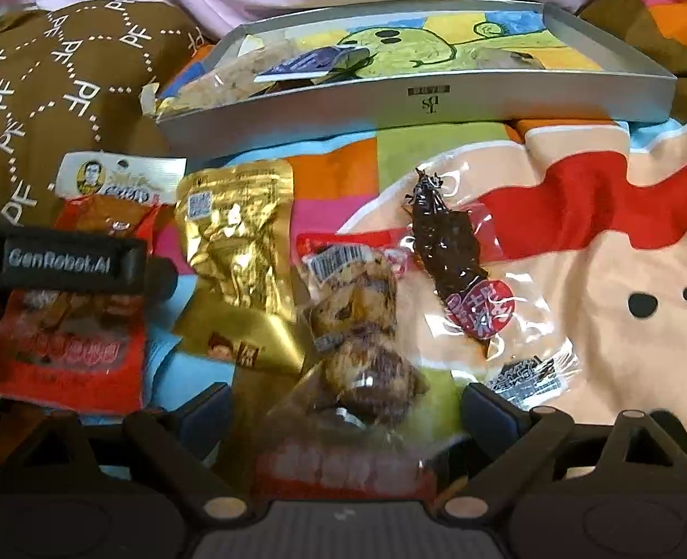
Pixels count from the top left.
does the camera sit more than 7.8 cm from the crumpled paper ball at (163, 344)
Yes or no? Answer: I can't spot any crumpled paper ball.
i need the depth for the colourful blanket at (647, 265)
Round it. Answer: The distance from the camera to the colourful blanket at (647, 265) comes out to 15 cm.
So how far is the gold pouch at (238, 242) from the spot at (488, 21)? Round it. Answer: The gold pouch at (238, 242) and the spot at (488, 21) are 38 cm apart.
